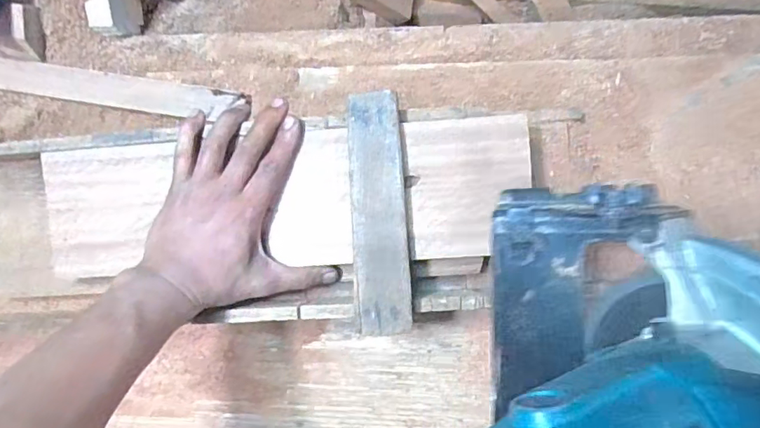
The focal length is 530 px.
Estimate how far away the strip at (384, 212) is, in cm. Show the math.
Opposite edges: (375, 91), (384, 335)
True size ≈ 19.2 cm
Apparent size = √((384 - 375)² + (335 - 91)²) = 244 px
Depth = focal length × true size / apparent size = 530 × 19.2 / 244 = 41.7 cm
